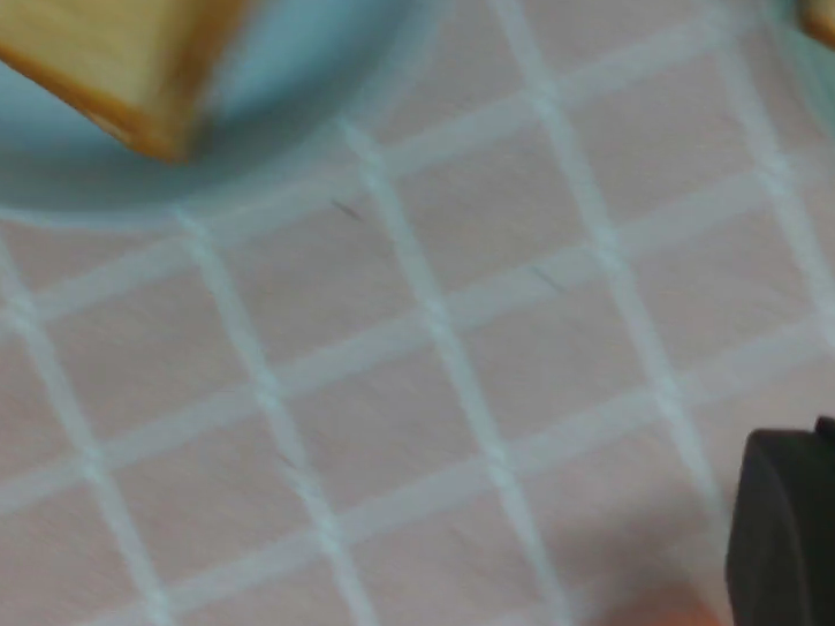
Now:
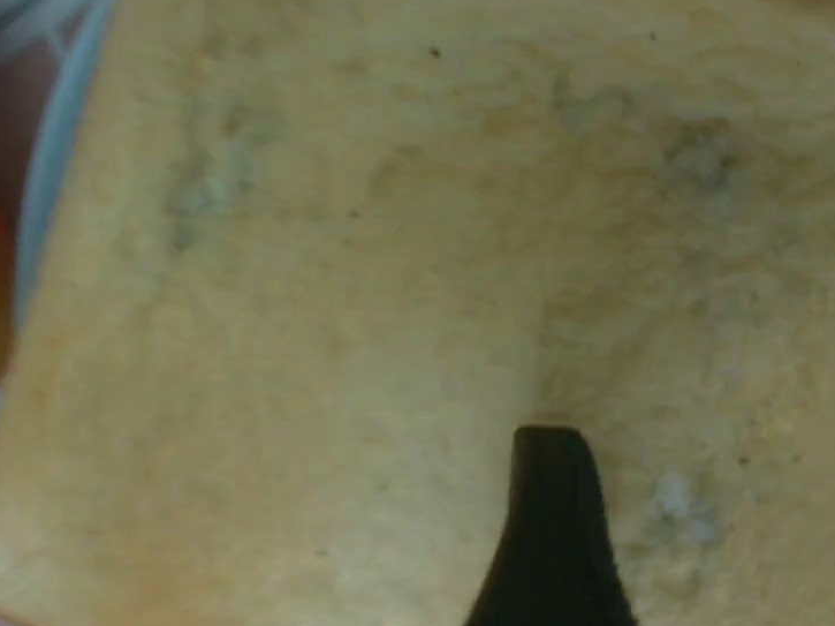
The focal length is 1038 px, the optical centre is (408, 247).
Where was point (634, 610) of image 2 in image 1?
on the gripper
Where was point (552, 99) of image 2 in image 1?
out of view
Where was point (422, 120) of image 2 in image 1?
out of view
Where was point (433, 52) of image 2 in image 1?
out of view
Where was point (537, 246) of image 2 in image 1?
out of view
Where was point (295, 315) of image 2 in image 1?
out of view
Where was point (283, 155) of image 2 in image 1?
out of view
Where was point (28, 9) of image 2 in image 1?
out of view
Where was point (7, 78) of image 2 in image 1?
out of view
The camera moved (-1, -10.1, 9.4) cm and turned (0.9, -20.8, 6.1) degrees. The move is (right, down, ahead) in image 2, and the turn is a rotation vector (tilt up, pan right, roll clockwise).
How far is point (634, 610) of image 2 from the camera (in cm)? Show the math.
Same point in image 1: it moves with the camera, so can't triangulate
Estimated depth ≈ 8.3 cm
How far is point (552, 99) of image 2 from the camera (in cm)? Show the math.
Same point in image 1: out of view, so can't triangulate
Estimated depth ≈ 12.0 cm
